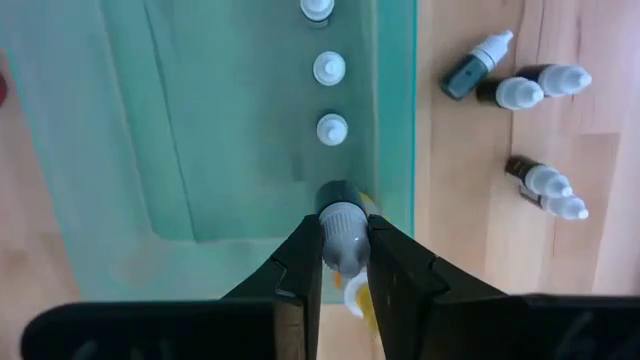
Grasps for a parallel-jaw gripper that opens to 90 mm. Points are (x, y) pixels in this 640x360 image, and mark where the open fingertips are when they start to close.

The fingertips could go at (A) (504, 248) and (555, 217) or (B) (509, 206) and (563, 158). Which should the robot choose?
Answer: B

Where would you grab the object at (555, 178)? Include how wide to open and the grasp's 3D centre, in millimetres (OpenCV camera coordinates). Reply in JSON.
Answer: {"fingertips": [[507, 200], [562, 167]], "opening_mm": 40, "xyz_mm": [145, 4, 215]}

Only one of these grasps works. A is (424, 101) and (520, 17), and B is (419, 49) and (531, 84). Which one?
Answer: A

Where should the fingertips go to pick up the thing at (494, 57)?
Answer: [[430, 114], [521, 12]]

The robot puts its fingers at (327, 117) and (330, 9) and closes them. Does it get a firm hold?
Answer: No

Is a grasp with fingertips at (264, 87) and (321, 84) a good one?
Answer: No

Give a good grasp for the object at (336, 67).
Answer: [[304, 82], [350, 57]]

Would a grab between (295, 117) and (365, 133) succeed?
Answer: Yes

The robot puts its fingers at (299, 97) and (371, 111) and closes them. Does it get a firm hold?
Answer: No

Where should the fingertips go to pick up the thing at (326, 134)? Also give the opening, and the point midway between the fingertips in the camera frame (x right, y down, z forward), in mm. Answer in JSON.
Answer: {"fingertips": [[301, 134], [360, 115]], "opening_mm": 38, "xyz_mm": [8, -33, 206]}

